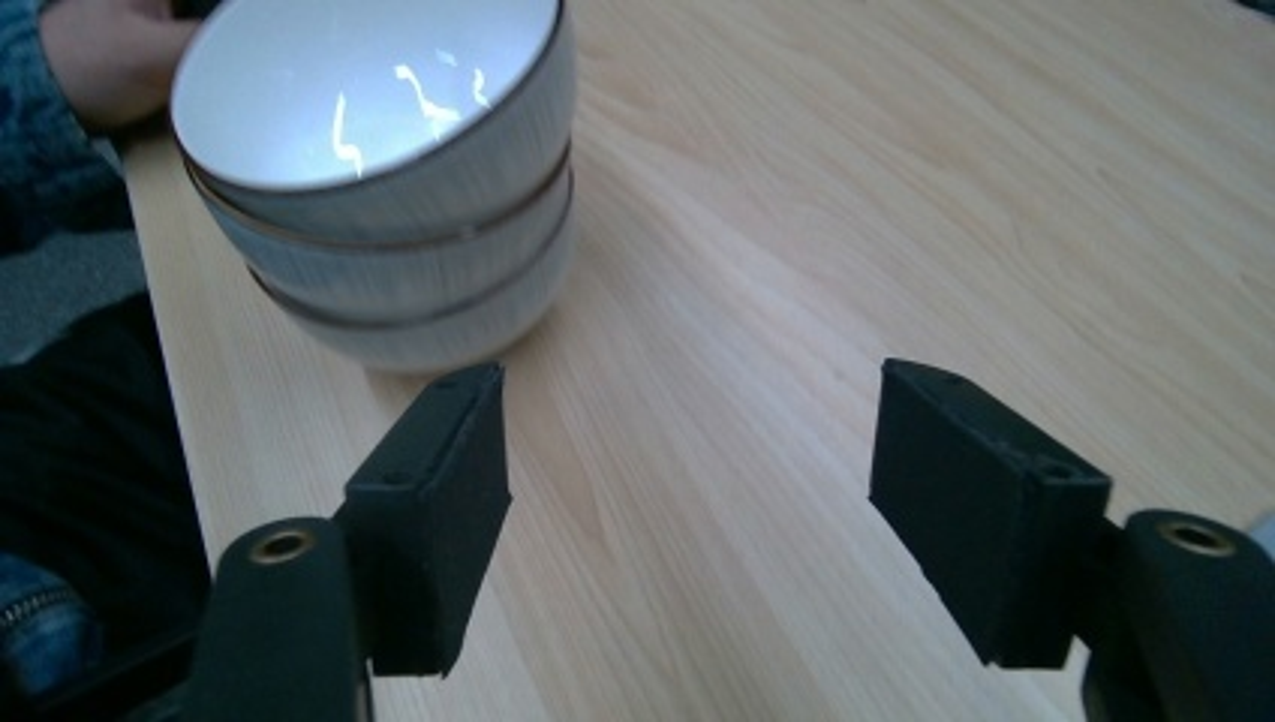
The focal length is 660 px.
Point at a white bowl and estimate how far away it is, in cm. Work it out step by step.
Location: (365, 118)
Endpoints: (175, 120), (569, 120)
Size in the image = 569 - 175 = 394 px
Actual size: about 10.6 cm
Depth = focal length * actual size / size in the image = 660 * 10.6 / 394 = 17.8 cm
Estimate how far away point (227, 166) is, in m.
0.17
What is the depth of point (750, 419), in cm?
24.9
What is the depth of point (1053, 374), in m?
0.26
